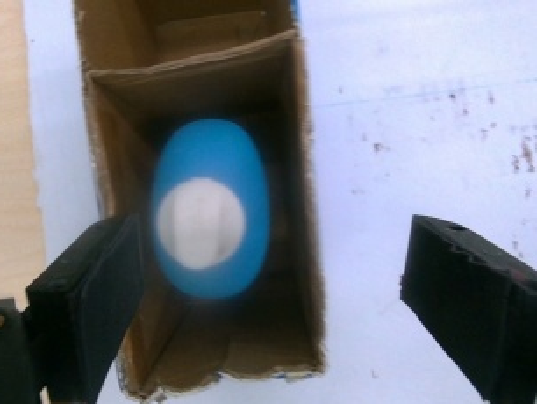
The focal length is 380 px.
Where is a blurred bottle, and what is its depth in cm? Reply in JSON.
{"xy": [209, 211], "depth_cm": 13.9}
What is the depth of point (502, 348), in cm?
6.8
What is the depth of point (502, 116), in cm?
31.9
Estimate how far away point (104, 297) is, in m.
0.08
